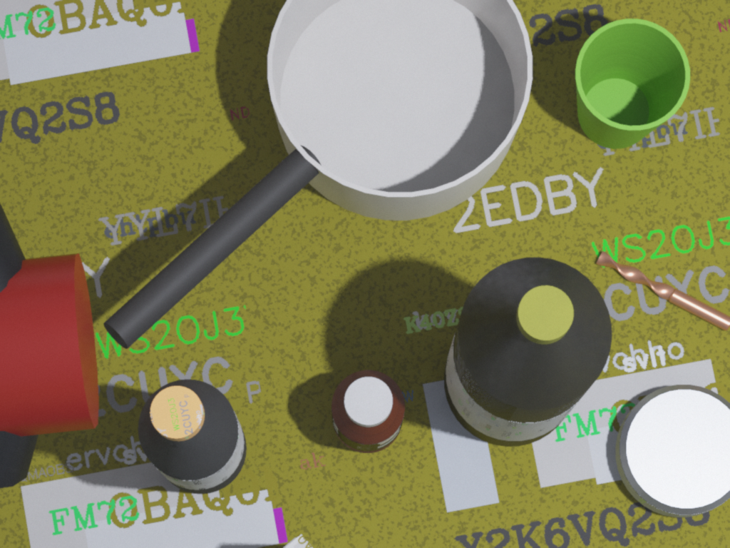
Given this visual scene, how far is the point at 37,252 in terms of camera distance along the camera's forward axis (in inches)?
64.81

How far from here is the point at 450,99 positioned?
166.0cm

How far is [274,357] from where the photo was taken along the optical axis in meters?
1.64

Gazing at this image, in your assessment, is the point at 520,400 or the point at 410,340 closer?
the point at 520,400

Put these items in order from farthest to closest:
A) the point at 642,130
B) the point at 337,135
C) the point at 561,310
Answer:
the point at 337,135
the point at 642,130
the point at 561,310

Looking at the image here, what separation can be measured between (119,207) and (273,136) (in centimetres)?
11.4

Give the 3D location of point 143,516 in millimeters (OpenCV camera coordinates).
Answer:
(-146, 160, 1618)

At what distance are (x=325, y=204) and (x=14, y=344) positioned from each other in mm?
338

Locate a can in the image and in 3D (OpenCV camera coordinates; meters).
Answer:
(676, 451), at (0.202, 0.115, 1.592)

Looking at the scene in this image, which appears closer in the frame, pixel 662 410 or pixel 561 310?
pixel 561 310

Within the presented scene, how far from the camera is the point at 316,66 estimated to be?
5.458ft

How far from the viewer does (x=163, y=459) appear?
147.1cm

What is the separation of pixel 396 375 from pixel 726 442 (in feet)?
0.72

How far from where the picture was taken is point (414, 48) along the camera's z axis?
1666 millimetres

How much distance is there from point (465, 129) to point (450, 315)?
0.13 meters

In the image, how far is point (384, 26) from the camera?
166.8 cm

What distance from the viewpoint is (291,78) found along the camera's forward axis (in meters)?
1.66

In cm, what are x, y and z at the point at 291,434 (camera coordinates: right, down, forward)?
(-4.9, 10.7, 162.7)
